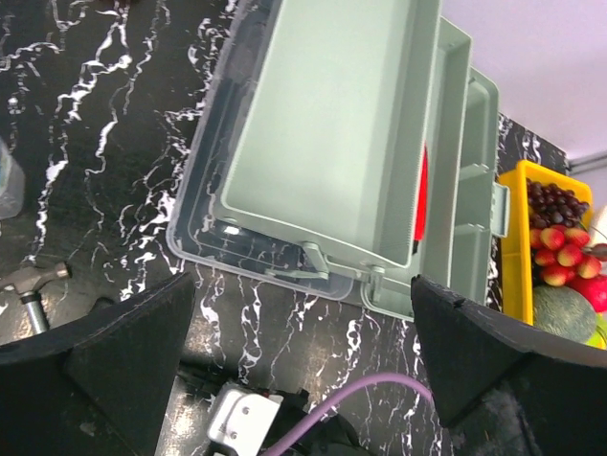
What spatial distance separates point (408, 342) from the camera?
0.599 meters

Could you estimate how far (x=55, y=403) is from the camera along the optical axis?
0.219 feet

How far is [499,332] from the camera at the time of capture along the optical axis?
84mm

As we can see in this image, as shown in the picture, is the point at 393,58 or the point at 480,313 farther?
the point at 393,58

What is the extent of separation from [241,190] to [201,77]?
0.284m

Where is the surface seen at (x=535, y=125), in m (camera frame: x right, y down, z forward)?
(0.529, -0.234, 0.842)

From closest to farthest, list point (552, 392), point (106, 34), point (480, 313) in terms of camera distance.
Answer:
1. point (552, 392)
2. point (480, 313)
3. point (106, 34)

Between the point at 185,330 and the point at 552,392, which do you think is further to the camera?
the point at 185,330

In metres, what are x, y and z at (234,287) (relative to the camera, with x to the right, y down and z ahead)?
(-0.090, 0.078, 0.484)

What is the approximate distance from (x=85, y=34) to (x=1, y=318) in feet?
1.107

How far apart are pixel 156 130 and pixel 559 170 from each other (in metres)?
0.913

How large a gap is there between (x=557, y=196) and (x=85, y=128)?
0.851m

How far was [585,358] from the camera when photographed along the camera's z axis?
2.58 inches

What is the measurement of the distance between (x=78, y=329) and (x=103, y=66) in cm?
46.9

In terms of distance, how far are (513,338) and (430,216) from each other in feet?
1.364

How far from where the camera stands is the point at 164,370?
11.7 centimetres

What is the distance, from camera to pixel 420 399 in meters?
0.593

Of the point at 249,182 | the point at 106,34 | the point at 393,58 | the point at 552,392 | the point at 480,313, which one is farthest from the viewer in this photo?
the point at 106,34

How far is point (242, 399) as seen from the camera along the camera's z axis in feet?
0.962

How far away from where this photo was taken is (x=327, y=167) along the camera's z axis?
0.347 meters

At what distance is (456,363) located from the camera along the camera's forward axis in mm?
103

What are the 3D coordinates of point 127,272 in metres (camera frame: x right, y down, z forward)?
(-0.203, 0.051, 0.429)

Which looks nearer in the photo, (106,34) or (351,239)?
(351,239)
